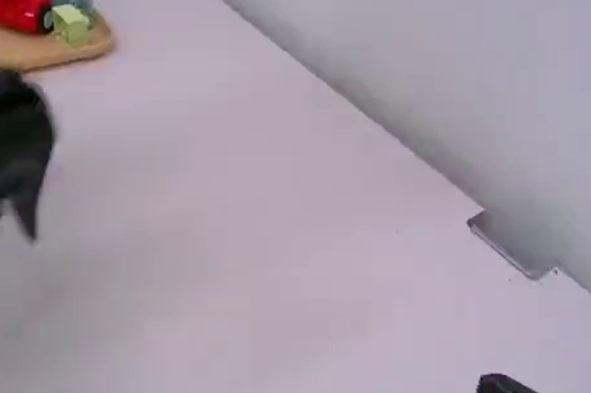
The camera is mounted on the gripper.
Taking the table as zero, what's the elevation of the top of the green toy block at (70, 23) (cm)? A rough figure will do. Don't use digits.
Three centimetres
